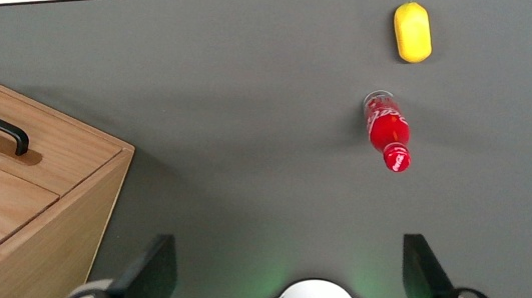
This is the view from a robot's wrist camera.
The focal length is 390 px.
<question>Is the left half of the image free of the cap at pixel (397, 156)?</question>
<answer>yes</answer>
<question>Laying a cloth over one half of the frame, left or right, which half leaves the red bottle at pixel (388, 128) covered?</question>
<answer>right</answer>
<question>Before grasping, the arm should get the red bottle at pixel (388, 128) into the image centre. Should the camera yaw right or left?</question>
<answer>right</answer>
